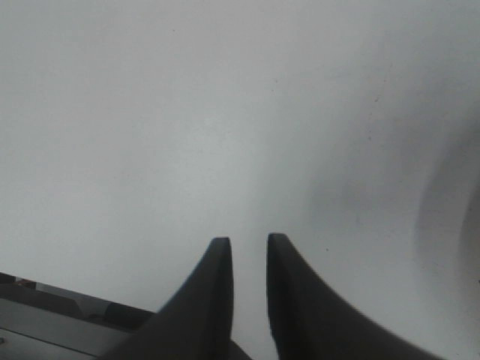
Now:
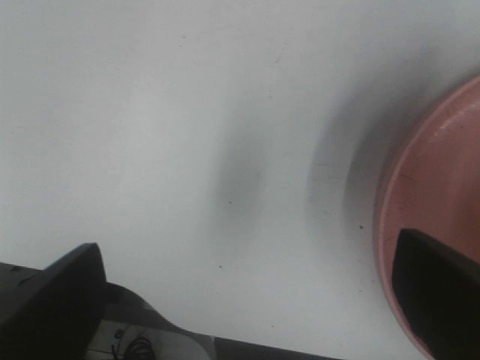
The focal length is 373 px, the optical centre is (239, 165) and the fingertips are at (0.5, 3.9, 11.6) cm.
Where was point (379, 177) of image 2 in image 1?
out of view
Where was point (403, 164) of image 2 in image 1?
out of view
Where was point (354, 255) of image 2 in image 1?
[470, 313]
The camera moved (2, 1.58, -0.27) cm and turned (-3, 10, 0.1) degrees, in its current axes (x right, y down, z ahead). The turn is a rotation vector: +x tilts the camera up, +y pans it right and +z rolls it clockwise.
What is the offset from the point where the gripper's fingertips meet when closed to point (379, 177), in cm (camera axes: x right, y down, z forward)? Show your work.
In image 1: out of view, so can't triangulate
Estimated depth ≈ 25.0 cm
Right of the camera = (x − centre x) × depth / focal length = (379 − 239) × 25.0 / 373 = 9.4 cm
Down from the camera = (y − centre y) × depth / focal length = (177 − 165) × 25.0 / 373 = 0.8 cm
From the fingertips = (right, down, depth) − fingertips = (9.4, 0.8, 25.0) − (0.5, 3.9, 11.6) = (8.9, -3.1, 13.4) cm
Between the fingers? no
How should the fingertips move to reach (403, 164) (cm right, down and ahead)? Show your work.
In image 1: out of view, so can't triangulate
Estimated depth ≈ 23.8 cm
Right of the camera = (x − centre x) × depth / focal length = (403 − 239) × 23.8 / 373 = 10.5 cm
Down from the camera = (y − centre y) × depth / focal length = (164 − 165) × 23.8 / 373 = -0.1 cm
From the fingertips = (right, down, depth) − fingertips = (10.5, -0.1, 23.8) − (0.5, 3.9, 11.6) = (10.0, -4.0, 12.2) cm
Between the fingers? no
